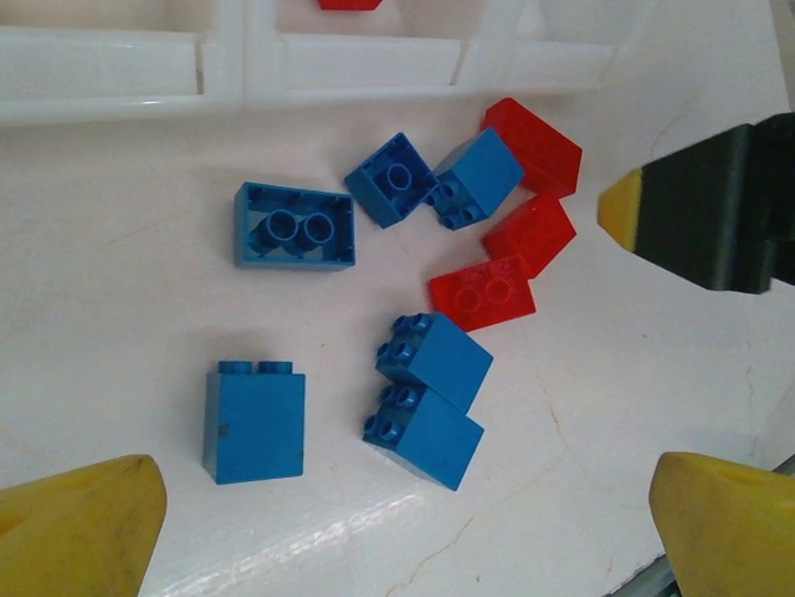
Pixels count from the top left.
To increase the gap between the blue block seen at 252,409 and the blue brick seen at 431,353 by moving only the blue block seen at 252,409, do I sweep it right or left in the image?
a. right
b. left
b
Which half of the photo should I crop off to keep the blue block seen at 252,409, left or right?
a. right
b. left
a
Cropping in from just one edge, from which edge, top or bottom, would the blue lego seen at 393,180 survive longer than the blue brick seen at 431,353?
a. bottom
b. top
a
If the items were numbered upward starting from the bottom of the picture, which of the blue lego seen at 393,180 or the blue brick seen at 431,353 gets the larger number?
a. the blue brick
b. the blue lego
b
